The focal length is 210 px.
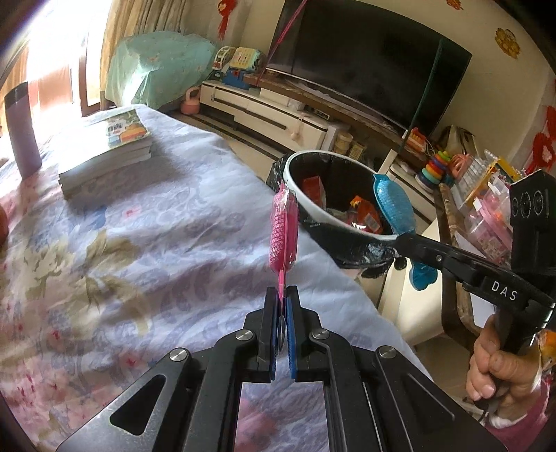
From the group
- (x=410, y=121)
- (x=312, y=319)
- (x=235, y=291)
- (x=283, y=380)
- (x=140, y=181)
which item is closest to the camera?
(x=312, y=319)

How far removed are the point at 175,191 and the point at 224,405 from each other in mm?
244

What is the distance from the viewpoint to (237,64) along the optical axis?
114.0cm

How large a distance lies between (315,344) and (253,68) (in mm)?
1613

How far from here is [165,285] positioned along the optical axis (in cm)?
16.6

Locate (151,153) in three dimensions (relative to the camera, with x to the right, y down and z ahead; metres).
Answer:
(-0.201, -0.131, 0.279)

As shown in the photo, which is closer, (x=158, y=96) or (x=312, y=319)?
(x=312, y=319)

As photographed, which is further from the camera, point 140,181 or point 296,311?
point 140,181

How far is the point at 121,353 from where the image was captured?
0.389 ft

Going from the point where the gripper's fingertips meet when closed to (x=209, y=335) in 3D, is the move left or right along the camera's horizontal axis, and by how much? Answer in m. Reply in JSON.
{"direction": "left", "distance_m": 0.055}

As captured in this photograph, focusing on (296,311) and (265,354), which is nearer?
(265,354)

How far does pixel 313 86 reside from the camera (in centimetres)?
109.7

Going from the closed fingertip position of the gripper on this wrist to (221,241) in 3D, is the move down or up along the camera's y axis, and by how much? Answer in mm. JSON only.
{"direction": "up", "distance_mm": 31}

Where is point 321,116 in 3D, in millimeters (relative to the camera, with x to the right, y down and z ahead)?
(251, -710, 1113)

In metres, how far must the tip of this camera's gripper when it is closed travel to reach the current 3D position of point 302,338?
0.053

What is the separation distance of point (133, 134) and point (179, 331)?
0.978ft

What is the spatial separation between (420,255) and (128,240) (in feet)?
0.828

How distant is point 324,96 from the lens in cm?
102.1

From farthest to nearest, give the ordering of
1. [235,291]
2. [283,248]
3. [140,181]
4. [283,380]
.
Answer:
[140,181]
[235,291]
[283,380]
[283,248]

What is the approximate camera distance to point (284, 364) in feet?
0.498

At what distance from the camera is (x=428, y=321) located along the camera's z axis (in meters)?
0.503

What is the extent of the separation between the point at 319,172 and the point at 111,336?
0.360m

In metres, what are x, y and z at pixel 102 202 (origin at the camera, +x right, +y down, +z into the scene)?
(-0.223, -0.044, 0.202)

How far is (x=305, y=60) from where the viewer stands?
1.011 meters

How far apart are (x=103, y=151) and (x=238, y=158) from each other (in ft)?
0.704

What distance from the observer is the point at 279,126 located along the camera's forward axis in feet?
3.797

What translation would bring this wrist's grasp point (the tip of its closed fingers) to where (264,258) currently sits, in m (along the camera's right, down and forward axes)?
(-0.013, -0.014, 0.078)
